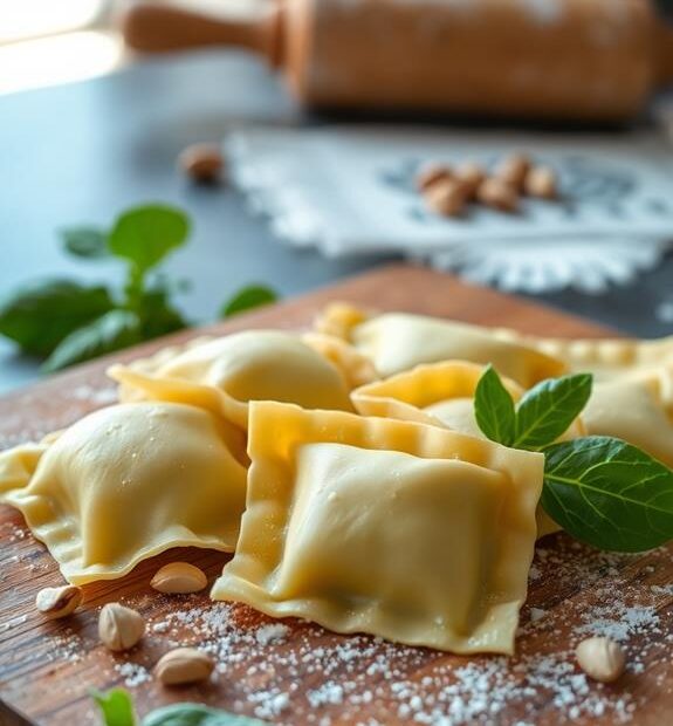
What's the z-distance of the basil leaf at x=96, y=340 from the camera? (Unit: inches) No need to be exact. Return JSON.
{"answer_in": 22}
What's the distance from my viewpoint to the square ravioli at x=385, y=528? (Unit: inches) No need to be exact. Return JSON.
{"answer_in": 17}
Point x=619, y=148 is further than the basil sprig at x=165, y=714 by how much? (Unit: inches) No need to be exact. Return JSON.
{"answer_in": 16}
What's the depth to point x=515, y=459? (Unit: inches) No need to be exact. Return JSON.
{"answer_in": 17}
